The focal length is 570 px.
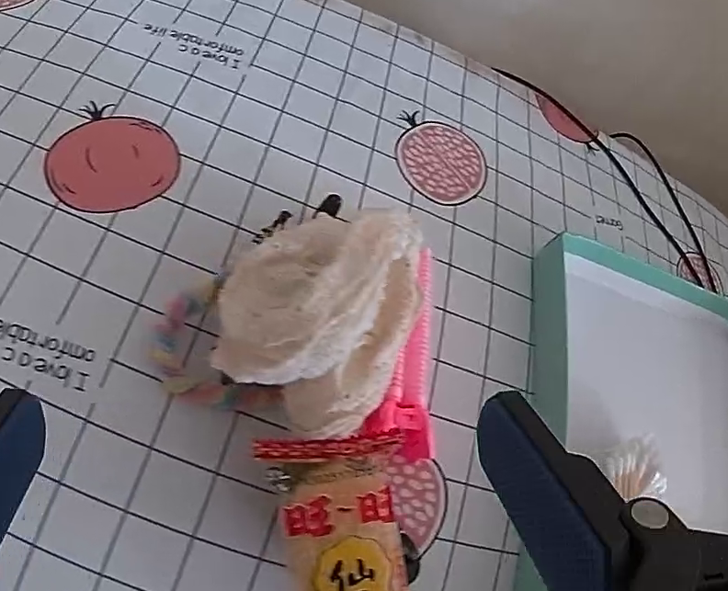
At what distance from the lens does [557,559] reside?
8.4 cm

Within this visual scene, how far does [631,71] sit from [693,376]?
11.05 inches

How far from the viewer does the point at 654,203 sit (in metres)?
0.436

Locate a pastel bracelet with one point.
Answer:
(172, 343)

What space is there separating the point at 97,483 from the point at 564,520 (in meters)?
0.186

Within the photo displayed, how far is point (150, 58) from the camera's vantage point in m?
0.300

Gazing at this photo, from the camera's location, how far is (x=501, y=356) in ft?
1.003

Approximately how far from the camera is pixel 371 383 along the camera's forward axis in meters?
0.199

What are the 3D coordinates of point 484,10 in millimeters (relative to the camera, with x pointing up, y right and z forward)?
(245, 116, 446)

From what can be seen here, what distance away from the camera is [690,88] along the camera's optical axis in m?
0.456

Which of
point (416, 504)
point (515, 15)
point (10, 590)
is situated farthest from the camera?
point (515, 15)

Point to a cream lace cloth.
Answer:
(324, 316)

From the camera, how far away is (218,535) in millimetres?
212

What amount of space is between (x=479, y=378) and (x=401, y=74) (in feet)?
0.708

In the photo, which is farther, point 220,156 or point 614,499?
point 220,156

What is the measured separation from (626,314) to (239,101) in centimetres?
28.4

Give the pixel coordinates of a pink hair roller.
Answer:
[412,358]

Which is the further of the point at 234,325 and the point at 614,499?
the point at 234,325

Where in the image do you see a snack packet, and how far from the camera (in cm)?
(347, 573), 17.6 cm

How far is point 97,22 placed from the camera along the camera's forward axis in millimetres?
297

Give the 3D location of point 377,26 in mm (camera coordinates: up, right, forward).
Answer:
(198, 16, 387)
